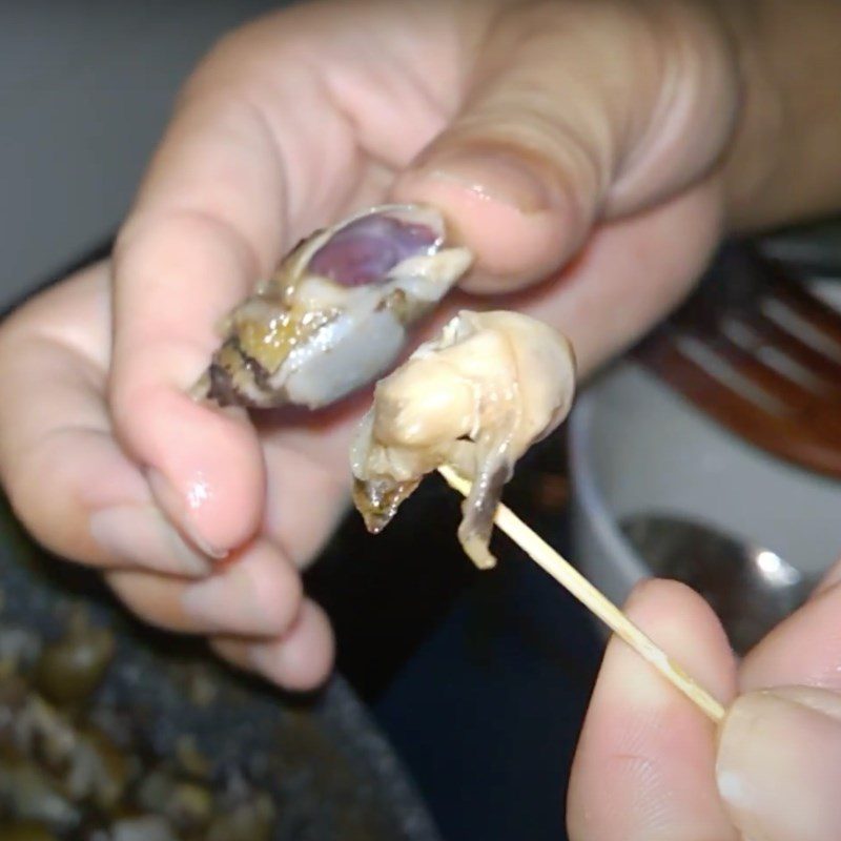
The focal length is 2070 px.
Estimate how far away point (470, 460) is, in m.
0.231
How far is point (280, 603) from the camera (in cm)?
30.5
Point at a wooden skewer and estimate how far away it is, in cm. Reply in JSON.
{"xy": [592, 600], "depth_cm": 22.1}
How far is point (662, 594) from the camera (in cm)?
25.0
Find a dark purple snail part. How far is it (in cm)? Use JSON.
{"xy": [371, 249], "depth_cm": 25.8}
